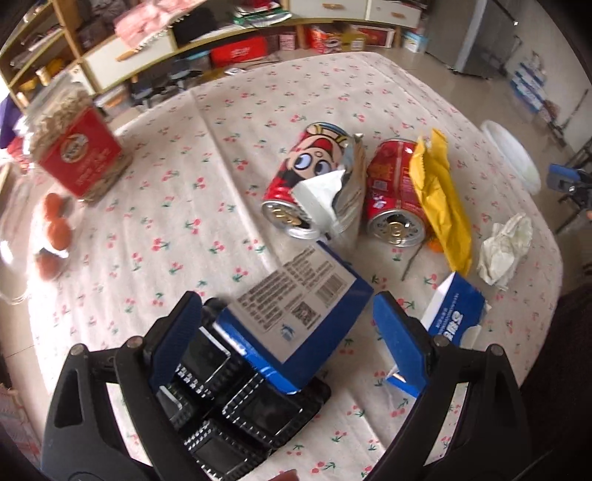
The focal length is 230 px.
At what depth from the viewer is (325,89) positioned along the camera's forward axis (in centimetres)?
26.7

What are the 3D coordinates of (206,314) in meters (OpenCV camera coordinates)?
(-0.051, 0.052, 0.132)

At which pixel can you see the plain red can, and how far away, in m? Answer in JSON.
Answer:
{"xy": [392, 192], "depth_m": 0.161}

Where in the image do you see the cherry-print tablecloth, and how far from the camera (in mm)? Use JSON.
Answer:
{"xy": [185, 222], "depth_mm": 188}

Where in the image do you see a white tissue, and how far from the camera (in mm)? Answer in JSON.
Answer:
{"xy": [320, 196], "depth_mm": 141}

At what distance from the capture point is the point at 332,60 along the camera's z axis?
305 mm

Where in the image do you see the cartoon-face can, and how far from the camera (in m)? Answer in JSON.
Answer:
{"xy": [295, 164], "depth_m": 0.155}

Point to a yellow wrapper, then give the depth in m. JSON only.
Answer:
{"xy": [442, 200], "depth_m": 0.135}

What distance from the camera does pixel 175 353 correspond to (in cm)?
7.3

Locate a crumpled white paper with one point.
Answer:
(505, 248)

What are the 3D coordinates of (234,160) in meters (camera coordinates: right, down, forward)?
(-0.052, -0.071, 0.214)

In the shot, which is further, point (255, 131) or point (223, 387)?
point (255, 131)

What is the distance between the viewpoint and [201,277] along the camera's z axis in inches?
6.65

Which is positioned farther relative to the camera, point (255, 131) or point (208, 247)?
point (255, 131)

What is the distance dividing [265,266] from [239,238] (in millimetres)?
31

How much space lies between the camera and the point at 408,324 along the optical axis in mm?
76

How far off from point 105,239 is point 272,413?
0.222 meters

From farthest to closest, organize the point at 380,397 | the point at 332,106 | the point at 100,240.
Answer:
the point at 332,106 > the point at 100,240 > the point at 380,397

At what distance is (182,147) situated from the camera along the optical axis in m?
0.223

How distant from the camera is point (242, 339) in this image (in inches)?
3.66

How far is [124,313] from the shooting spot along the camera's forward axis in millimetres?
155

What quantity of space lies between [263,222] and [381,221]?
94mm
